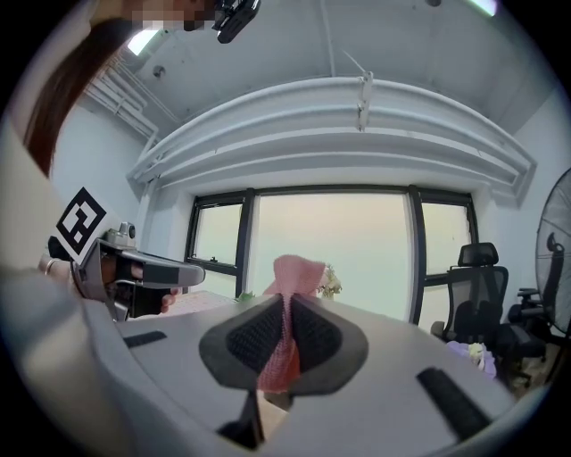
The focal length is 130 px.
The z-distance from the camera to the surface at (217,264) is 5 feet.
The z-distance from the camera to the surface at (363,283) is 3 feet.
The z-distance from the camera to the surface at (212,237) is 5 feet.
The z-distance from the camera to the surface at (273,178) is 4 feet.
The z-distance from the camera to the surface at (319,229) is 4 feet.
